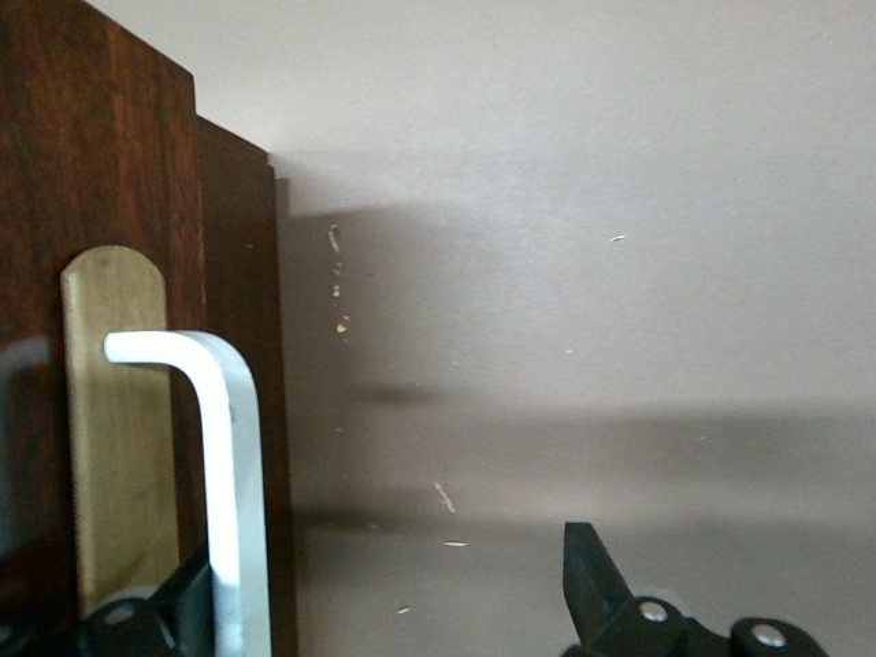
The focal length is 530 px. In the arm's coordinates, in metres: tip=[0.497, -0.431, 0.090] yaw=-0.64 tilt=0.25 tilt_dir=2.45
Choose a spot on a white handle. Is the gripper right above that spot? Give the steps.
White handle: at (216, 370)
Going straight down, the gripper lands at: (471, 445)
Error right in the picture ≈ -0.032 m
Error up in the picture ≈ 0.057 m
Picture right, in the arm's axes = (cos(yaw), sin(yaw)) = (cos(-0.64), sin(-0.64)) = (0.802, -0.597)
Picture up, in the arm's axes = (-sin(yaw), cos(yaw)) = (0.597, 0.802)
Move = error right · picture right + error up · picture up = -0.032 · (0.802, -0.597) + 0.057 · (0.597, 0.802) = (0.008, 0.065) m
New position = tip + move = (0.497, -0.431) + (0.008, 0.065) = (0.505, -0.366) m
Distance to move = √(0.008² + 0.065²) = 0.065 m
Lined up (within 0.02 m)? 0.065 ≥ 0.02, so no
